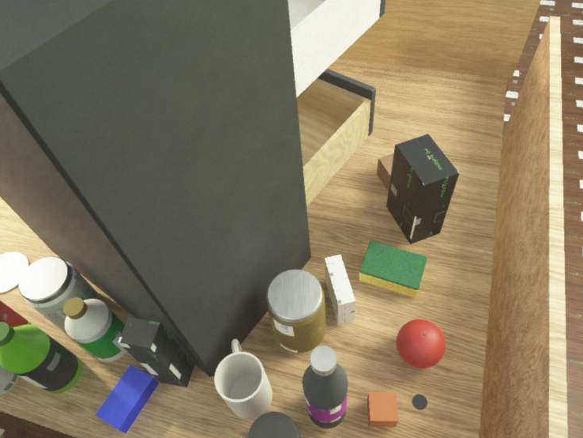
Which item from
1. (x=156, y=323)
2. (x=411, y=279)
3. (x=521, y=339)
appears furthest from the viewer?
(x=411, y=279)

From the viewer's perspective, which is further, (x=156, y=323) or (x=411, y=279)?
(x=411, y=279)

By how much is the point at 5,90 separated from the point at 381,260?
64.7cm

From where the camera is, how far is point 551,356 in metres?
0.589

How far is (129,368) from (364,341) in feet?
1.264

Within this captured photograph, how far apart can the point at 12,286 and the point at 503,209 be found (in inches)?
40.99

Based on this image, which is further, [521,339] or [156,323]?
[521,339]

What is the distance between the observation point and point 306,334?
71.2 centimetres

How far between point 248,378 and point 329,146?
39.6 centimetres

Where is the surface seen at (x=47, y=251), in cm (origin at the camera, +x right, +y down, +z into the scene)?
(-48.6, 6.5, 93.9)

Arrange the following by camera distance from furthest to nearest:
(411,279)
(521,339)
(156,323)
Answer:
(411,279) > (521,339) > (156,323)

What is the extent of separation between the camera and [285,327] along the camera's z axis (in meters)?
0.691

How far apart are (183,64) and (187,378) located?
0.532 metres

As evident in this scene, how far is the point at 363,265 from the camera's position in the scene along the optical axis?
32.36 inches

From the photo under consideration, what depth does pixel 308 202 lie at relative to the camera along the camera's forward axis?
0.791 metres

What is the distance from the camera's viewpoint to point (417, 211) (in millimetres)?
796

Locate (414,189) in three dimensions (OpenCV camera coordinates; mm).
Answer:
(205, -50, 779)

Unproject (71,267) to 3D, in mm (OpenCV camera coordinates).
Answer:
(-365, 81, 781)

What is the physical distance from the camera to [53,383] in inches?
28.99

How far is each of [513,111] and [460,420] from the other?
32.36 inches

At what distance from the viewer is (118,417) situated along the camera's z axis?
0.712 m

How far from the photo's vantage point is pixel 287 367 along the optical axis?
0.765 metres

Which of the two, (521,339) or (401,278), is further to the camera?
(401,278)
